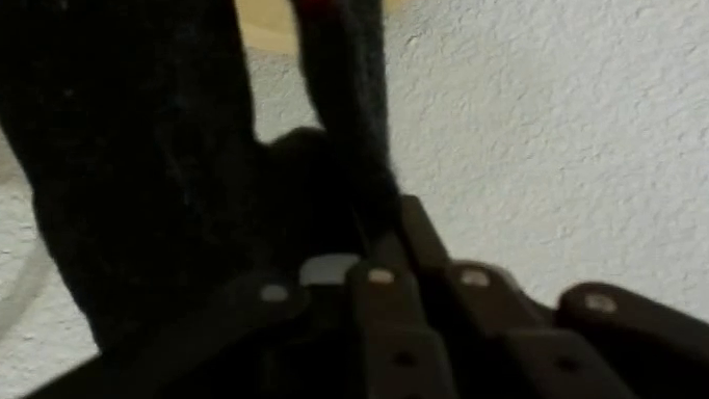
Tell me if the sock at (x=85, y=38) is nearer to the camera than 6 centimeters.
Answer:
no
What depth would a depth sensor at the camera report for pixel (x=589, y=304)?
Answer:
12.6 centimeters or so.
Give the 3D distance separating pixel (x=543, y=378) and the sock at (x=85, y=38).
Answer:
Around 10.5 centimeters, point to point.
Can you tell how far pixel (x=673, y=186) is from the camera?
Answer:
Around 50.1 centimeters.
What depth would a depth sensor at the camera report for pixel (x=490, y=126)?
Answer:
About 54.6 centimeters from the camera.
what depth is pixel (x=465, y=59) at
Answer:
That's 54.5 centimeters.
